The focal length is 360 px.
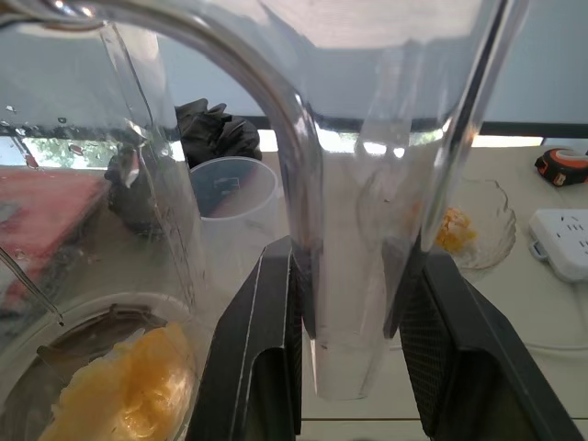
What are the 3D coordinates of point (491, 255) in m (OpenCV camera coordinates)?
(0.218, 0.039, 0.390)

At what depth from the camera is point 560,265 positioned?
0.37 metres

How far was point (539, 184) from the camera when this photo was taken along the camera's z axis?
493 millimetres

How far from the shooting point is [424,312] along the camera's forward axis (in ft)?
0.23

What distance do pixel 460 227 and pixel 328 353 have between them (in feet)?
1.19

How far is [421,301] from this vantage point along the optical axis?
70 millimetres

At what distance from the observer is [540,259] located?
1.305ft

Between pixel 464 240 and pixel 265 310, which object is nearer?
pixel 265 310

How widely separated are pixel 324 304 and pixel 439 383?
0.03 meters

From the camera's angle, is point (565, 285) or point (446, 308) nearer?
point (446, 308)

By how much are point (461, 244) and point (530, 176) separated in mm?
212

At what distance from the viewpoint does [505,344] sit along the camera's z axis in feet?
0.20

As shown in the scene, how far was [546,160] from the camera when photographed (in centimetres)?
50.4

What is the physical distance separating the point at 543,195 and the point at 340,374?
50.5 centimetres

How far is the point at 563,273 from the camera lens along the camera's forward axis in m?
0.37

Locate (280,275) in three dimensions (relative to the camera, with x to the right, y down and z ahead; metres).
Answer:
(-0.002, 0.011, 0.071)
